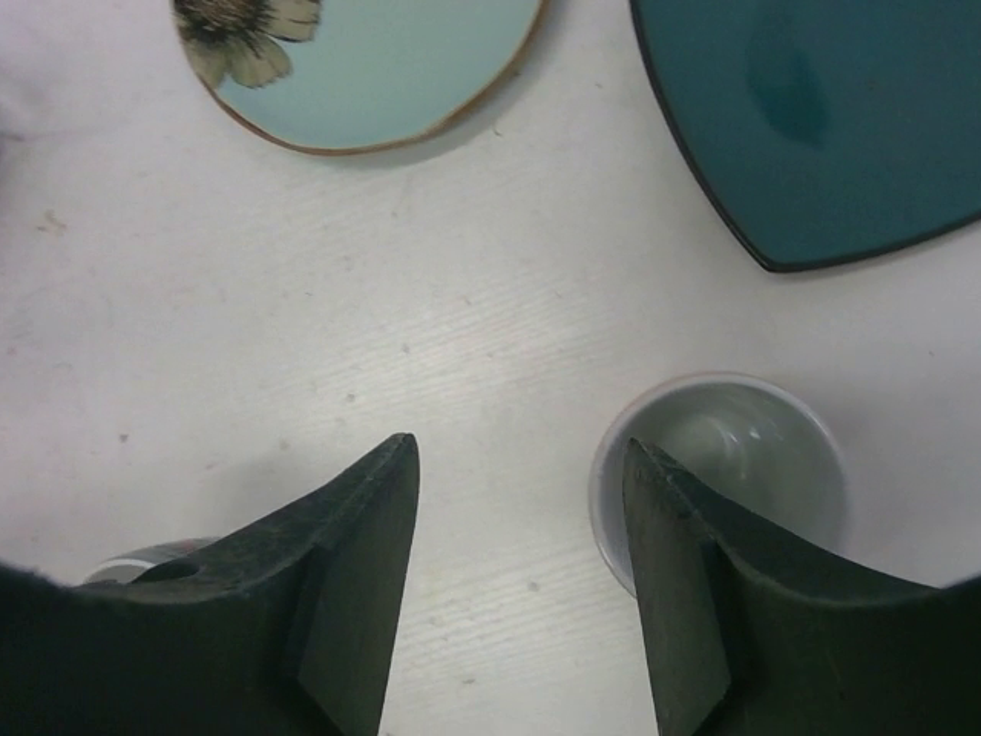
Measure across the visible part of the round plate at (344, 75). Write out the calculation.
True size ≈ 15.5 cm
Opposite edges: (200, 77), (503, 77)
Size in pixels = 503 − 200 = 303 px
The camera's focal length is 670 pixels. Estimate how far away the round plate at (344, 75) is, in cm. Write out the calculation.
Depth = focal length × true size / size in pixels = 670 × 15.5 / 303 = 34.3 cm
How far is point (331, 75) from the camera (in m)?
0.339
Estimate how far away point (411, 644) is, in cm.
32.8
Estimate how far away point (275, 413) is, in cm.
34.3
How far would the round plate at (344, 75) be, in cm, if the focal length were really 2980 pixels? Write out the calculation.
Depth = focal length × true size / size in pixels = 2980 × 15.5 / 303 = 152.4 cm
